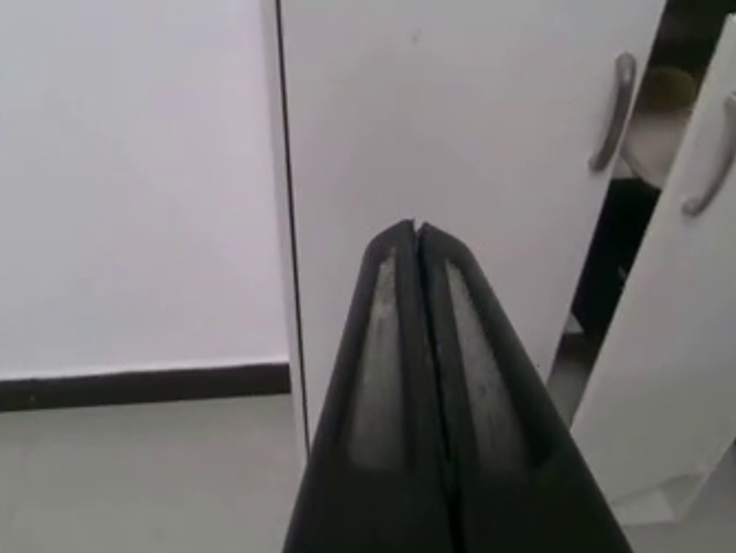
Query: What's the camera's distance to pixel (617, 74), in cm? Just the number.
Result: 45.6
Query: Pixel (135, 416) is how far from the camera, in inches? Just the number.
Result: 40.8
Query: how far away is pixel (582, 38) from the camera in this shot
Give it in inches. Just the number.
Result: 17.2
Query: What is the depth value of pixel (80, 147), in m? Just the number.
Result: 0.754
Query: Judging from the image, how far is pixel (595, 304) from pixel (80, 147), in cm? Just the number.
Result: 55.9
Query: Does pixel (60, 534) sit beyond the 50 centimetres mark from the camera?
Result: Yes.
